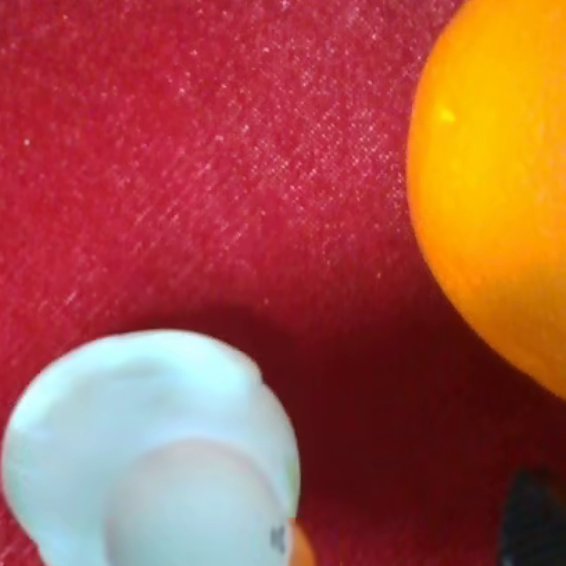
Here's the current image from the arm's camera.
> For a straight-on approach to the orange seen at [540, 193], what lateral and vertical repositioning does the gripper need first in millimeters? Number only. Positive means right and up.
+32, +53
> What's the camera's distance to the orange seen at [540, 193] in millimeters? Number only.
93
